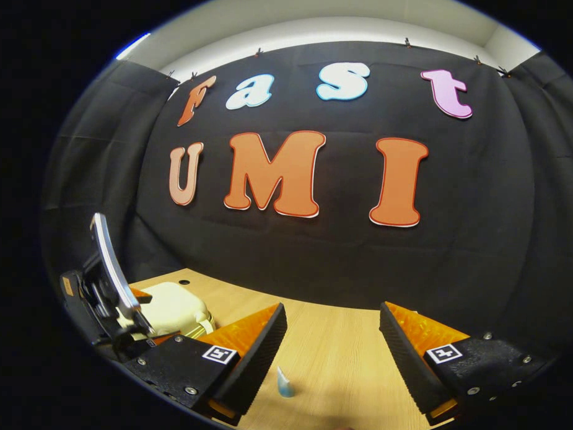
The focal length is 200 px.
Guess how far point (231, 181) is from the lens. I need it in millimeters. Return JSON.
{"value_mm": 676}

Estimate the distance between the camera and point (266, 146). I need it in millimeters. Return JSON.
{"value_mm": 621}

point (417, 267) vs point (425, 128), which is further away
Return JSON.
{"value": "point (417, 267)"}

Work out how far point (323, 301) is from the camera's viewpoint. I need it in millimeters. Return JSON.
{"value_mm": 636}

i need the depth for point (370, 163)
I need it in millimeters. Return JSON.
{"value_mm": 505}

Camera distance of point (299, 117), in millimeters? Return JSON.
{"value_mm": 575}

Tell me the distance between point (425, 128) and point (231, 181). I need it in millimeters. Return JSON.
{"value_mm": 654}

